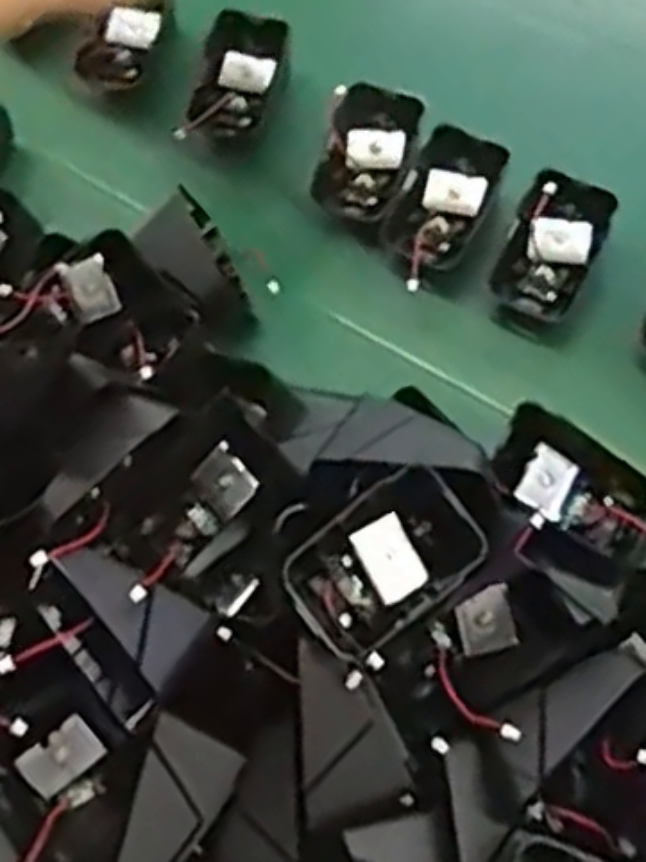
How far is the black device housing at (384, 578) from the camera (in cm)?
37.8
